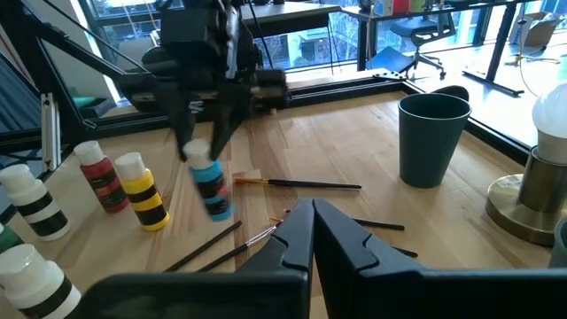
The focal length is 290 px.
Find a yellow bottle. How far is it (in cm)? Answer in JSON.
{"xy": [136, 176], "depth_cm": 31.9}
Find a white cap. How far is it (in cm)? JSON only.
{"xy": [87, 151], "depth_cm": 35.0}
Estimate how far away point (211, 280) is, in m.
0.034
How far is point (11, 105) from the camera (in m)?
2.387
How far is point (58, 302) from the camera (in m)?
0.226
